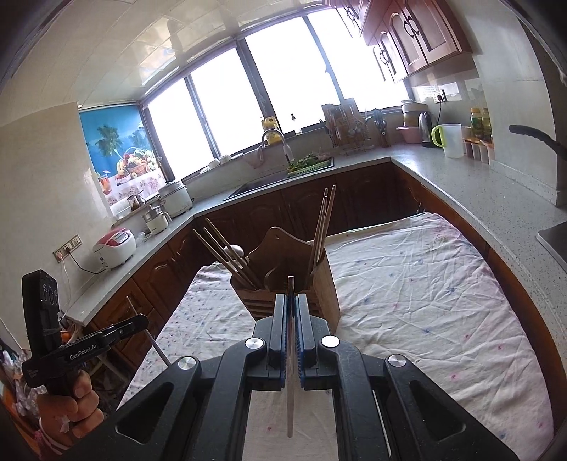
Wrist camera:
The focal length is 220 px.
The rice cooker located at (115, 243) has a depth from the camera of forty-one inches.
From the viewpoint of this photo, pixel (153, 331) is forty inches away.
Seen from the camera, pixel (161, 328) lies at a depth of forty-two inches.
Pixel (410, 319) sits twelve inches from the camera.
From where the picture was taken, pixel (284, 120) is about sixty-eight inches away.
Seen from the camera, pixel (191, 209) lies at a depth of seventy-one inches.
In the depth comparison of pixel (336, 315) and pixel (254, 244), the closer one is pixel (336, 315).
